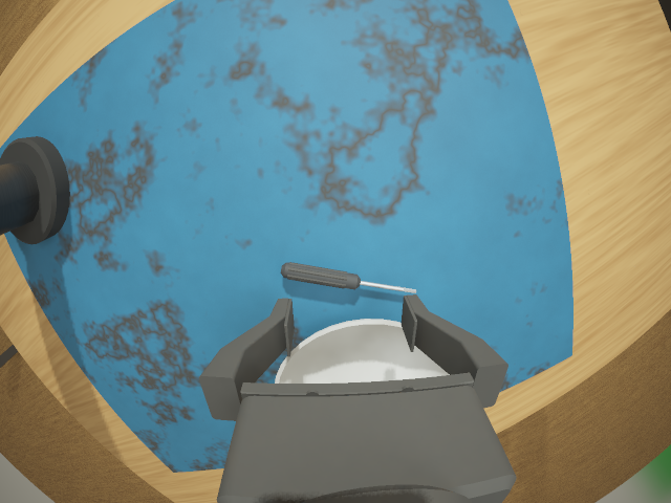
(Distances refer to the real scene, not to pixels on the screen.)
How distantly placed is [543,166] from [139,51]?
0.30 metres

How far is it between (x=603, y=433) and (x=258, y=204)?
291.0 cm

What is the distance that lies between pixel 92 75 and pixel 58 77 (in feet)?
0.14

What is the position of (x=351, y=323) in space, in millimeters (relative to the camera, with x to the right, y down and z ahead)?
(10, 46, 210)

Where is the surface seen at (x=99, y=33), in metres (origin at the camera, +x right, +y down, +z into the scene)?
(-0.176, -0.163, 0.167)

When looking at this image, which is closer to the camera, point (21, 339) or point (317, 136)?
point (317, 136)

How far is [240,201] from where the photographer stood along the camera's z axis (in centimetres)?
21.4

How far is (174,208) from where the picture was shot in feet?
0.70

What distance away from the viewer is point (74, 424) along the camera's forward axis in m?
1.51

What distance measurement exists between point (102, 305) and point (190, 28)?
231 mm

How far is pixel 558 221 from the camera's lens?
22.4cm

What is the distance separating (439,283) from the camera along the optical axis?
9.37 inches

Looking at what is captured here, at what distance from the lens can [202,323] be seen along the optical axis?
0.24 m

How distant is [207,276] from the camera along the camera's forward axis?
232mm

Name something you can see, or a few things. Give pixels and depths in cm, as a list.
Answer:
- screwdriver [330,278]: 22.2 cm

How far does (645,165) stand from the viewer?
8.18 inches

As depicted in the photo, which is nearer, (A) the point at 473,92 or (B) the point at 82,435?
(A) the point at 473,92

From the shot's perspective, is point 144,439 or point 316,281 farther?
point 144,439
